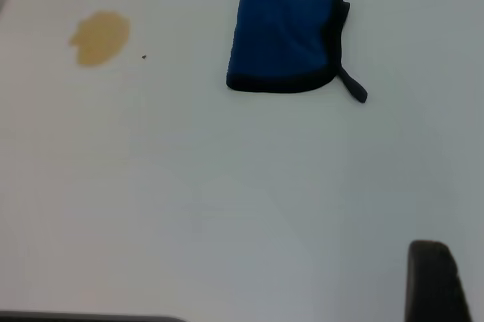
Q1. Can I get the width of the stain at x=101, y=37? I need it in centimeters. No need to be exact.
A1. 6

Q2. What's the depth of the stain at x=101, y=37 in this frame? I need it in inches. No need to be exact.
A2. 24

